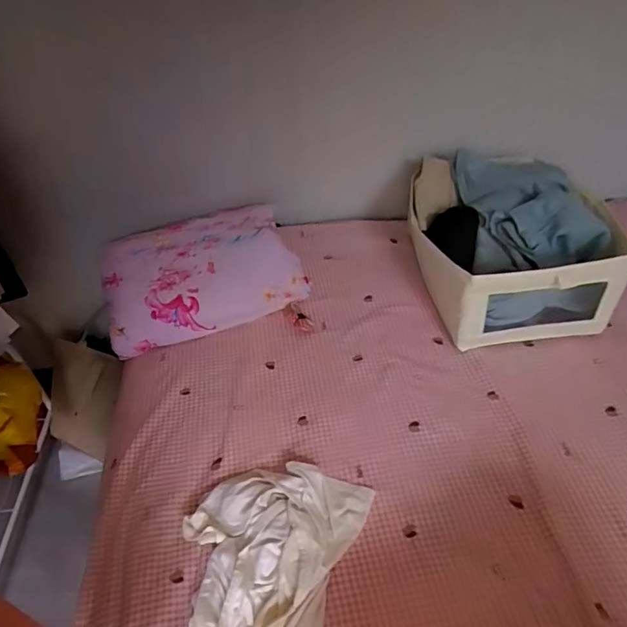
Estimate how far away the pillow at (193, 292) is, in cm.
98.0
